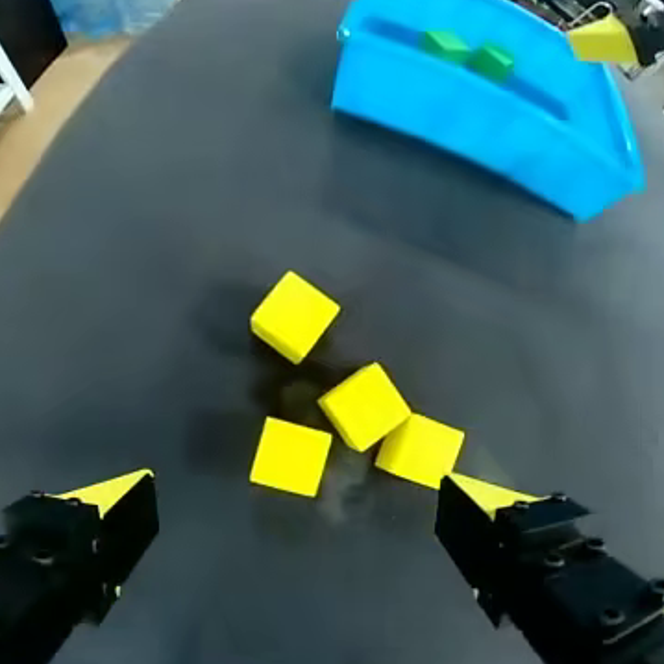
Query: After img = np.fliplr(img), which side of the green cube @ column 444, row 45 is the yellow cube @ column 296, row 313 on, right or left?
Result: right
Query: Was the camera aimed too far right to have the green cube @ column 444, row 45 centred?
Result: no
